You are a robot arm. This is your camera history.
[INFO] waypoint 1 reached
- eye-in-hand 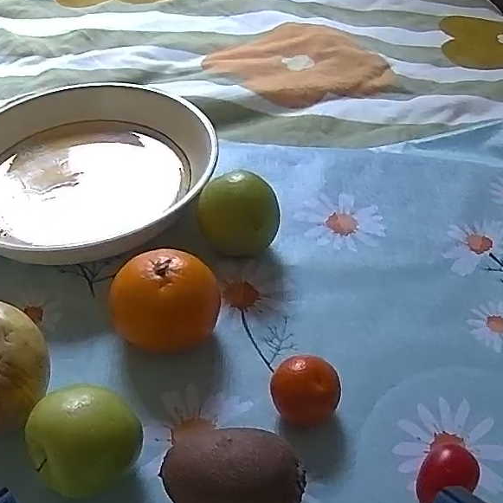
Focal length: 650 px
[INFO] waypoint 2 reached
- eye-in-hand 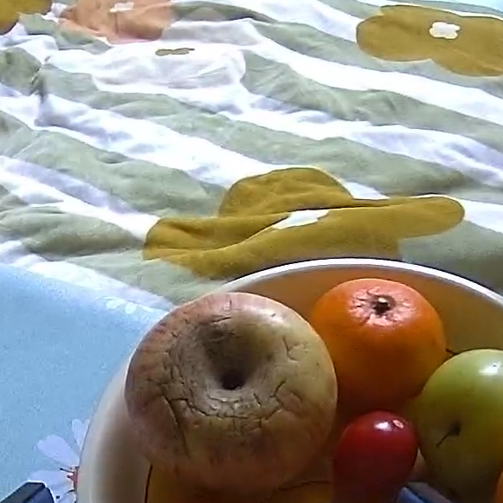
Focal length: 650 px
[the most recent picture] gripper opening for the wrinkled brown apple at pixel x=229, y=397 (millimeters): 72
